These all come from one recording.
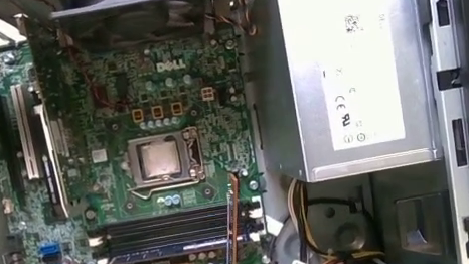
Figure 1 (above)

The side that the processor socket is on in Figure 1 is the left.
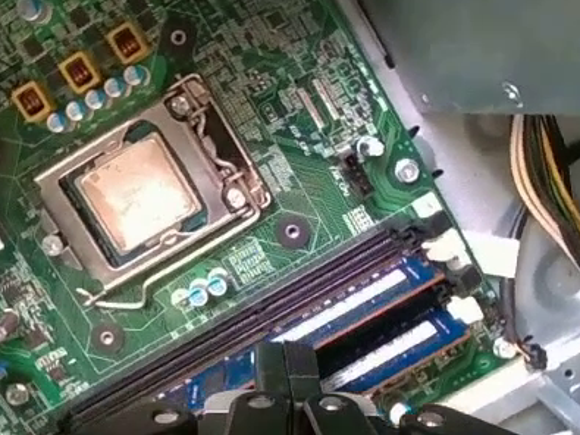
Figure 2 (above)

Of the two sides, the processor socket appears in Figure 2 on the left.
